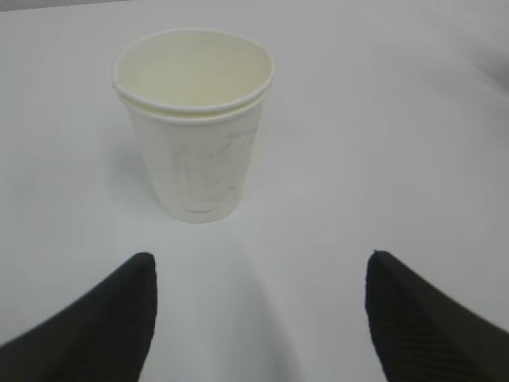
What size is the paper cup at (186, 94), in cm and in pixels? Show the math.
Physical size ≈ 9.3 cm
Endpoints: (159, 199), (204, 29)
Size in the image = √((204 - 159)² + (199 - 29)²) = 176 px
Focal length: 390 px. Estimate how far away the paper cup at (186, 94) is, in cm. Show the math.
Depth = focal length × physical size / size in the image = 390 × 9.3 / 176 = 20.6 cm
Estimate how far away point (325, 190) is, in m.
0.25
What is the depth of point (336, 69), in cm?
35.8
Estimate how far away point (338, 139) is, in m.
0.29
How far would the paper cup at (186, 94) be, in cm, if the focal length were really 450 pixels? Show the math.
Depth = focal length × physical size / size in the image = 450 × 9.3 / 176 = 23.8 cm
